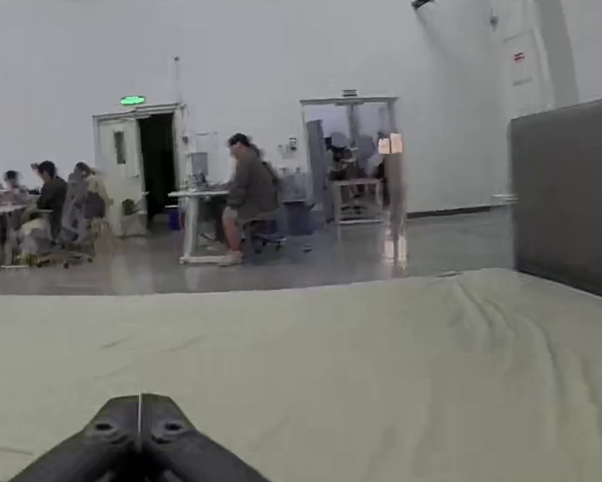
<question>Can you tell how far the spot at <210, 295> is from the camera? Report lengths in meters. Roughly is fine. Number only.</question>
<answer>1.37</answer>
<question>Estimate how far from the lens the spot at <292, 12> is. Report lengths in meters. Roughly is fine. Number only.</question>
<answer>6.90</answer>
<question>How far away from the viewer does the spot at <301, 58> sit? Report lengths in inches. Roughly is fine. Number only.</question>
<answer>276</answer>
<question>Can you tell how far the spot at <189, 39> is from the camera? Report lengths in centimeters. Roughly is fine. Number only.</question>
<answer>658</answer>
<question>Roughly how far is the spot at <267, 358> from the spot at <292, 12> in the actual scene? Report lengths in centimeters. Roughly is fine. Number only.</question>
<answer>724</answer>
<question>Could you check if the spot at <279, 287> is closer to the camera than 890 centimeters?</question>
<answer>yes</answer>
